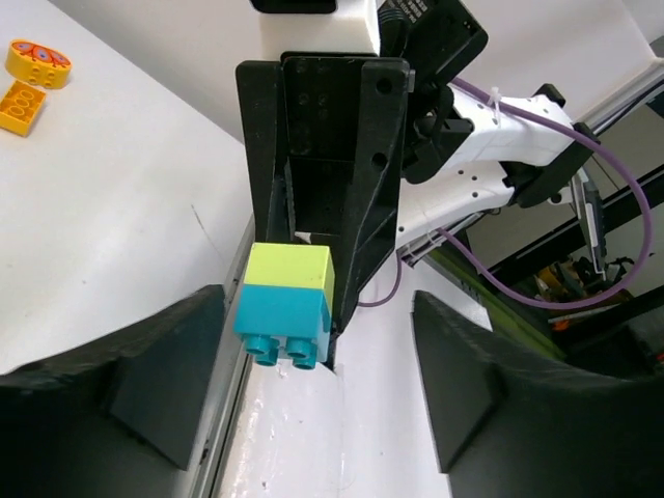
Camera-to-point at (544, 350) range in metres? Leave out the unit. 3.617
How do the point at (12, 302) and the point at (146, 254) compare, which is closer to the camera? point at (12, 302)
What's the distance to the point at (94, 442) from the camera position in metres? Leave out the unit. 0.071
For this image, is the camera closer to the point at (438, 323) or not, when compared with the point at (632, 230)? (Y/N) Y
